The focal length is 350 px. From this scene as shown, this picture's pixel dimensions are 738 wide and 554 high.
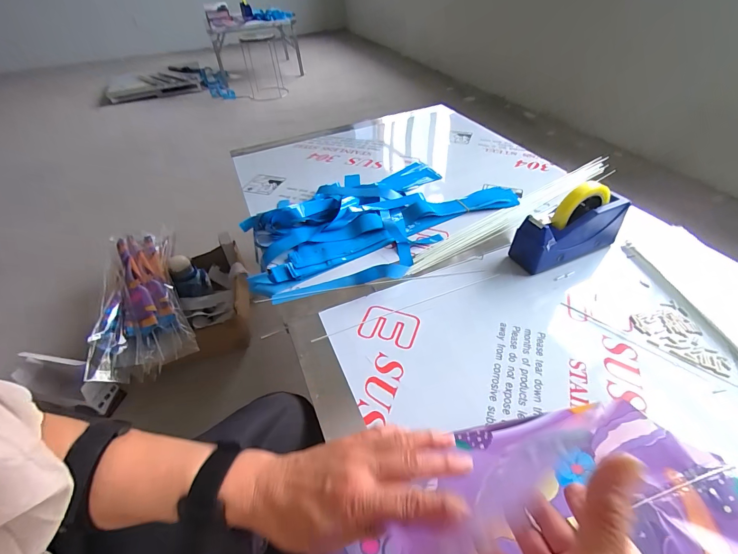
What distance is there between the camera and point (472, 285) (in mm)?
637

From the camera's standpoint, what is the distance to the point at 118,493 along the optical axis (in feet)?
0.839

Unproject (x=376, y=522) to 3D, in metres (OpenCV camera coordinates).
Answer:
(0.005, 0.166, 0.237)

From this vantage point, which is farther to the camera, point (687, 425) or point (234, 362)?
point (234, 362)

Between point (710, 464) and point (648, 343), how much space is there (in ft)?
0.583

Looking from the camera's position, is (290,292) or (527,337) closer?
(527,337)

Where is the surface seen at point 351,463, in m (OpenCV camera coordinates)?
(-0.013, 0.137, 0.256)

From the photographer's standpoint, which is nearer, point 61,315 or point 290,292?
point 290,292

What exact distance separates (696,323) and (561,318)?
0.201 m

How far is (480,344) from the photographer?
53.8 centimetres

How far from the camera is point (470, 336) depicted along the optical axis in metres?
0.549

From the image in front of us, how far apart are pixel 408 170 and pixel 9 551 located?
0.904 meters

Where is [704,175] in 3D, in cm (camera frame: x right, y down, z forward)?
(175.2, -52.9, 182.4)

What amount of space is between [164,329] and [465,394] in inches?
31.40

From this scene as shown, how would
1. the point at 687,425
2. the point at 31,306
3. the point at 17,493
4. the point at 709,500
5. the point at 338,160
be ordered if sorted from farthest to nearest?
the point at 31,306 > the point at 338,160 > the point at 687,425 > the point at 709,500 > the point at 17,493

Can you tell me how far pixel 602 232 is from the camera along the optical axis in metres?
0.654

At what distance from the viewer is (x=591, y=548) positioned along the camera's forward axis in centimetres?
15.2

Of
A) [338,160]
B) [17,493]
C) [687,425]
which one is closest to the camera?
[17,493]

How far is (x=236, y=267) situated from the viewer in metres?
1.196

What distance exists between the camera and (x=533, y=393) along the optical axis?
480 millimetres

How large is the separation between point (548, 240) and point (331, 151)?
0.753 metres

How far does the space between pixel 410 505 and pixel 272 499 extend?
9.9cm

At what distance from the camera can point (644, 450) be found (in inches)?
16.08
